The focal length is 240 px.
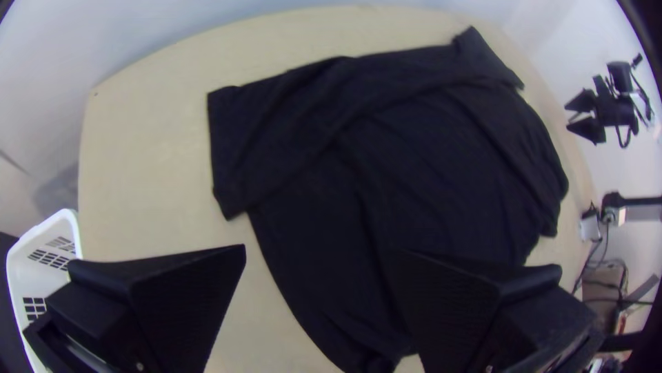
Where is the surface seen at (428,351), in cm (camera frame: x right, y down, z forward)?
(4.1, 5.8, 6.4)

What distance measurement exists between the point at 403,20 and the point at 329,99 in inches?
12.78

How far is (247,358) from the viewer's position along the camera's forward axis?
7.67 inches

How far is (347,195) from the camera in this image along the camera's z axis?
0.255 m

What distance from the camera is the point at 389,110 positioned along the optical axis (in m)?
0.287

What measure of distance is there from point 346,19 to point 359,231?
0.385m

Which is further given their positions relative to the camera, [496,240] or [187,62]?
[187,62]

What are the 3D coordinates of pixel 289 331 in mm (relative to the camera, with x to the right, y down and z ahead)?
(-25, 141, 209)

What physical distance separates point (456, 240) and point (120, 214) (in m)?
0.420

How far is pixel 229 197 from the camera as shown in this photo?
0.240 metres

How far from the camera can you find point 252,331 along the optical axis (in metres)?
0.205

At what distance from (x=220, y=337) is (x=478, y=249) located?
0.325m

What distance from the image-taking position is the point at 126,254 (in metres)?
0.211

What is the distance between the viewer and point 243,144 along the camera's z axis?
0.844 ft

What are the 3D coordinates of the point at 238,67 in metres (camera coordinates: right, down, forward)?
(-0.111, -0.180, 0.301)

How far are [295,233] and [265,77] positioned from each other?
8.41 inches

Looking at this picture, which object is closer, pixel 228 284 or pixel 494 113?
pixel 228 284

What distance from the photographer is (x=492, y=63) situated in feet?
1.179

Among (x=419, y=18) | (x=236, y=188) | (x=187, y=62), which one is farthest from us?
(x=419, y=18)

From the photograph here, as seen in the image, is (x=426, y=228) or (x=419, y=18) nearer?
(x=426, y=228)

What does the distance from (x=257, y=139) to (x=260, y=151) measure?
1.5 cm

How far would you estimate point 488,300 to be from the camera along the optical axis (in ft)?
0.140

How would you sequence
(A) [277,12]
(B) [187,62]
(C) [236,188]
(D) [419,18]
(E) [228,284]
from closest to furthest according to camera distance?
(E) [228,284] < (C) [236,188] < (B) [187,62] < (A) [277,12] < (D) [419,18]
